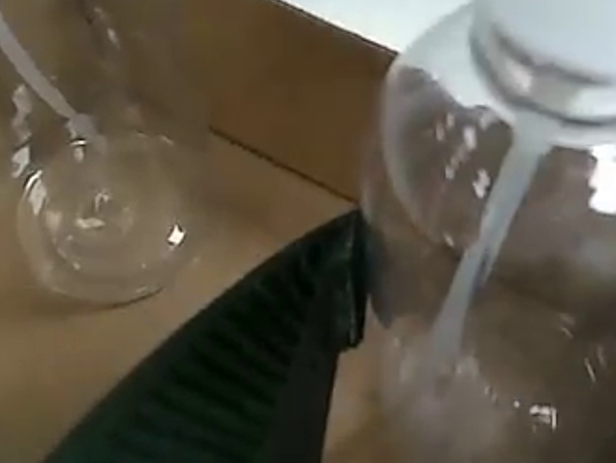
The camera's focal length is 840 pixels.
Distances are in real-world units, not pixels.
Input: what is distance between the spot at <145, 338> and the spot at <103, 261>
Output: 1.7 cm.
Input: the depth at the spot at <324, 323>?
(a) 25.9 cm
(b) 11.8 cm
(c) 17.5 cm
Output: (b) 11.8 cm
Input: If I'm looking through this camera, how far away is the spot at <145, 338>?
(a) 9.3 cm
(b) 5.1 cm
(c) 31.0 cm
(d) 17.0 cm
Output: (d) 17.0 cm
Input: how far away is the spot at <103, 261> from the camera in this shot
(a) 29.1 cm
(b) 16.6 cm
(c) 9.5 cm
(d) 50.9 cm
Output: (b) 16.6 cm
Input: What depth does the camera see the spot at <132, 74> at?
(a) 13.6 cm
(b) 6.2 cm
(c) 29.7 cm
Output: (a) 13.6 cm
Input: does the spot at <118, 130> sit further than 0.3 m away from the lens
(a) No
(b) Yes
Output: (a) No
